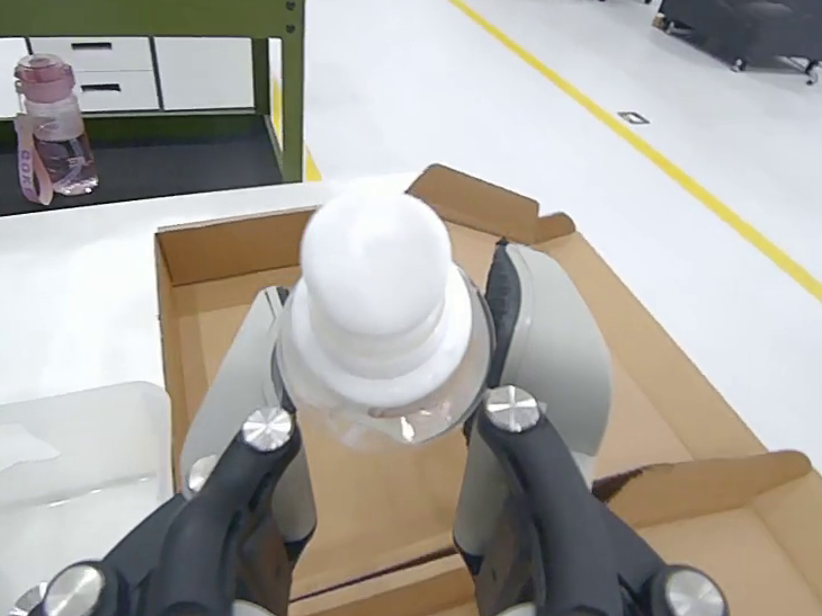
<question>Find the true width of the pink bottle at (54,137).
1) 9.9 centimeters
2) 5.6 centimeters</question>
<answer>1) 9.9 centimeters</answer>
<question>In the real world, how long is the pink bottle at (54,137)?
1) 22.5 centimeters
2) 15.9 centimeters</question>
<answer>1) 22.5 centimeters</answer>
<question>Quick check: how far is the green cart at (7,19) from the pink bottle at (54,137)?
1) 64.5 centimeters
2) 139.9 centimeters
3) 29.8 centimeters
4) 13.7 centimeters</question>
<answer>3) 29.8 centimeters</answer>
<question>If I'm looking through this camera, how far away is the pink bottle at (54,137)?
1) 122.2 centimeters
2) 82.4 centimeters</question>
<answer>2) 82.4 centimeters</answer>
